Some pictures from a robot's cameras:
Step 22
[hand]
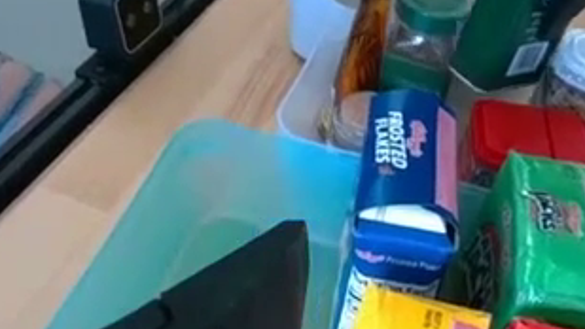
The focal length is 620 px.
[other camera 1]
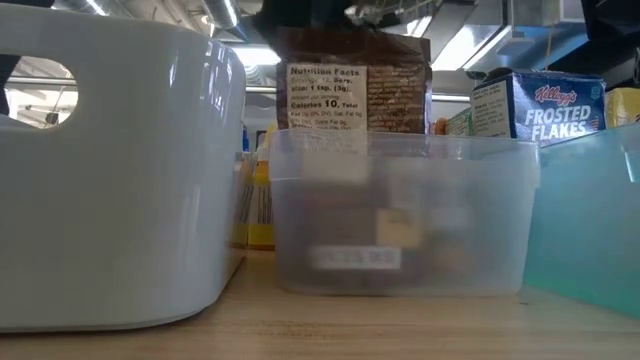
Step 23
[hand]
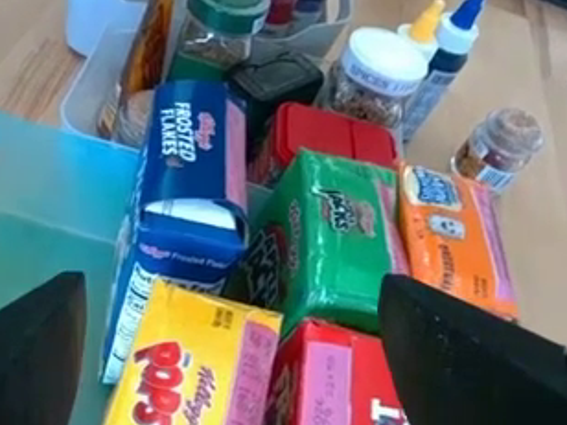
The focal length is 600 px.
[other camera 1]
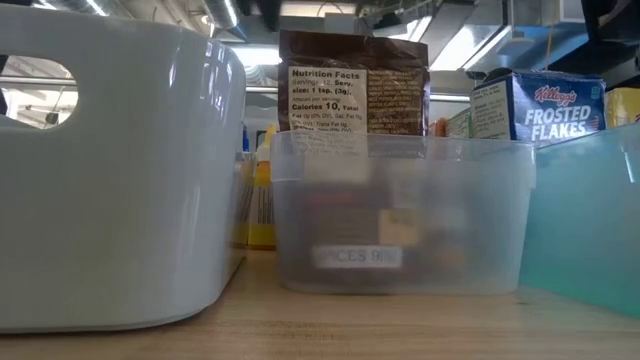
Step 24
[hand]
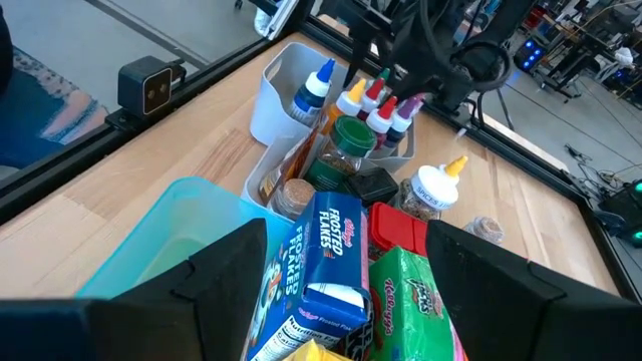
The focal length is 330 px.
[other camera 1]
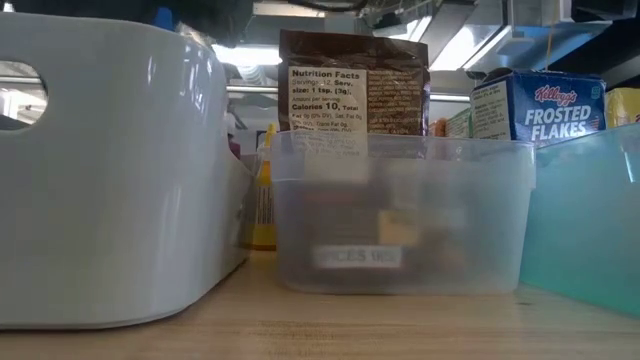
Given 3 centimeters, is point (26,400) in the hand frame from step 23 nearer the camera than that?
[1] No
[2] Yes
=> [1] No
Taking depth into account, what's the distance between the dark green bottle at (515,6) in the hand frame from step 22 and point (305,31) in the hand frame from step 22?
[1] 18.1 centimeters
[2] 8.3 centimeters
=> [1] 18.1 centimeters
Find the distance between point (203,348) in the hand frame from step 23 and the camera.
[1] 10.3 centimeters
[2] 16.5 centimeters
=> [2] 16.5 centimeters
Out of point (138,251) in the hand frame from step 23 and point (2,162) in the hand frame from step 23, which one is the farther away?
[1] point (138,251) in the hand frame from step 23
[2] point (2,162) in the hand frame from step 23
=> [2] point (2,162) in the hand frame from step 23
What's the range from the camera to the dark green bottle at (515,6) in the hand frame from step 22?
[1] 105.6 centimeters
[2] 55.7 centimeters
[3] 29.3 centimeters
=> [3] 29.3 centimeters
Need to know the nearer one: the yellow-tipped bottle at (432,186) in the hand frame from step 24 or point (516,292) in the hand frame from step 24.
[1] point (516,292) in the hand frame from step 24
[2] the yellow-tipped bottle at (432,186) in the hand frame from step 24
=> [1] point (516,292) in the hand frame from step 24
